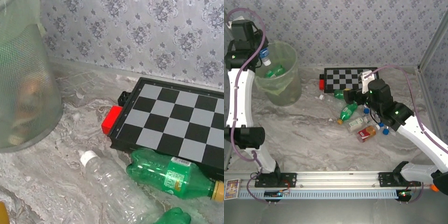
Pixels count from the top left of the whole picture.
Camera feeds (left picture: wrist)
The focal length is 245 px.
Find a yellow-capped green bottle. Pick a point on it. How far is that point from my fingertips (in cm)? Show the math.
Where the fingertips would meet: at (128, 211), depth ≈ 9.3 cm
Yellow-capped green bottle: at (174, 176), depth ≈ 38.0 cm
Forward = object depth - fingertip depth = 38.0 - 9.3 = 28.7 cm
Right of the fingertips ≈ 7.6 cm
Down from the fingertips ≈ 5.3 cm
Straight-line distance = sqrt(forward^2 + right^2 + down^2) = sqrt(28.7^2 + 7.6^2 + 5.3^2) = 30.2 cm
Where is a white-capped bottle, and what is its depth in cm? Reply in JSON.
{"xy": [106, 182], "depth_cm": 38.4}
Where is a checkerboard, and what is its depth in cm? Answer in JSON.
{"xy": [218, 126], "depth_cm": 45.5}
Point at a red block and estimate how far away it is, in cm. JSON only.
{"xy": [113, 119], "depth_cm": 50.8}
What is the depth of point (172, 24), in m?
0.53
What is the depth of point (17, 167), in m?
0.49
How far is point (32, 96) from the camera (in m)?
0.45
